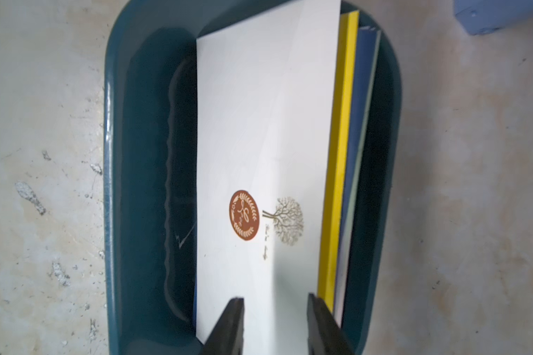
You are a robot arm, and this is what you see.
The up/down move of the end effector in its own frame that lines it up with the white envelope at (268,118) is 5.9 cm up.
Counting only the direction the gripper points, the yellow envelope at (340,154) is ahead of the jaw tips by 3.3 cm.
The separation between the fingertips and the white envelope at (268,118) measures 8.3 cm.
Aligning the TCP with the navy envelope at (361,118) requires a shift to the right.
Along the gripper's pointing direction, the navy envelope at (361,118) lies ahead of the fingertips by 4.3 cm.
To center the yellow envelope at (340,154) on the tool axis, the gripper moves 3.1 cm to the right and 5.0 cm up.
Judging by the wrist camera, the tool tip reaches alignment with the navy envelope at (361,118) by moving up.
